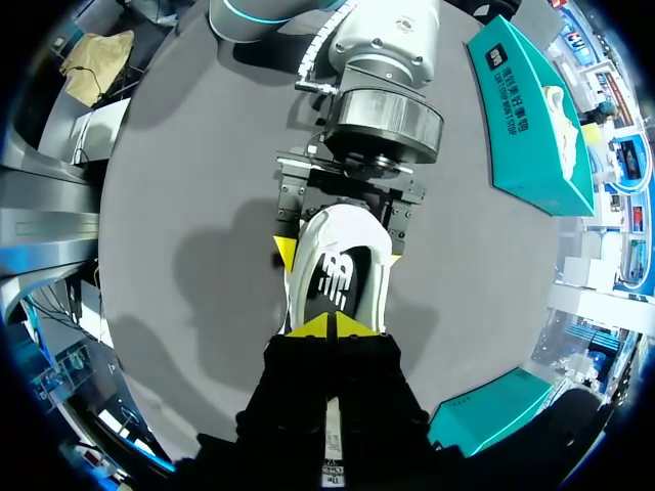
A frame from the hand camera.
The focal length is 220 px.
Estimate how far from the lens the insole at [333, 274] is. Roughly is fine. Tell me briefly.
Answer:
Depth: 20cm.
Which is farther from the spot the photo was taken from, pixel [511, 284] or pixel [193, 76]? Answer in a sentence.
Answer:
Pixel [511, 284] is further.
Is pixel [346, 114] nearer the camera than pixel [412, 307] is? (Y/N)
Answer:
Y
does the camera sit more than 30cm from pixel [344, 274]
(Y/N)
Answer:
N
